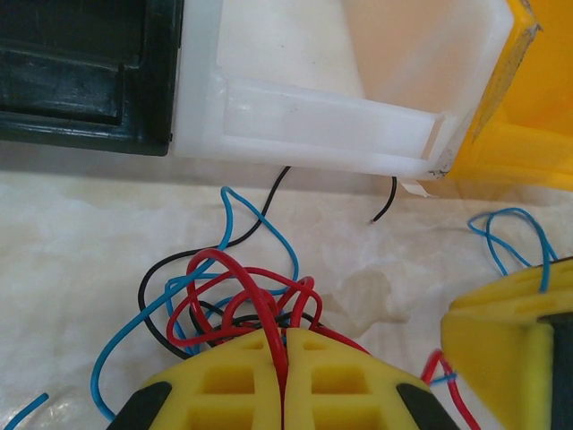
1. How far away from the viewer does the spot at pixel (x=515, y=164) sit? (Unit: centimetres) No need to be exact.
17 centimetres
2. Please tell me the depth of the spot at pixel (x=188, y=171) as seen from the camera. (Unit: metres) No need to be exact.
0.15 metres
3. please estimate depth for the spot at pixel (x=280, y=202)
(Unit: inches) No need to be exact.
6 inches
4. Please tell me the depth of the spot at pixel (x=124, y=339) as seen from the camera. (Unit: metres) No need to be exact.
0.12 metres
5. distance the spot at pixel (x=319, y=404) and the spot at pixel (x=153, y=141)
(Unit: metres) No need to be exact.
0.09 metres
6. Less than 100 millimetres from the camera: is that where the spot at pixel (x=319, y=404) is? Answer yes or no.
Yes
